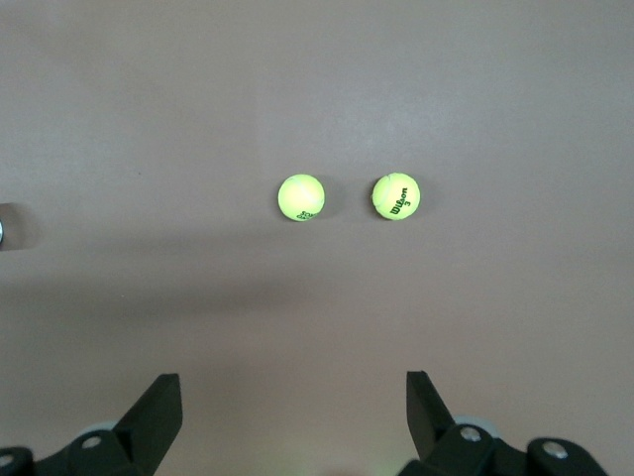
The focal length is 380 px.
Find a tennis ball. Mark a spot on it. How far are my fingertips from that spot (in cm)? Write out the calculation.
Where the fingertips would meet: pixel (294, 379), depth ≈ 16.4 cm
Tennis ball: pixel (300, 197), depth ≈ 53.4 cm
Forward = object depth − fingertip depth = 53.4 − 16.4 = 37.0 cm
Right of the fingertips ≈ -1.5 cm
Down from the fingertips ≈ -11.8 cm
Straight-line distance = √(forward² + right² + down²) = √(37.0² + (-1.5)² + (-11.8)²) = 38.9 cm
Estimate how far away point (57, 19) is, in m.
0.552
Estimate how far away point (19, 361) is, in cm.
64.2
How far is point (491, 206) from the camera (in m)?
0.593
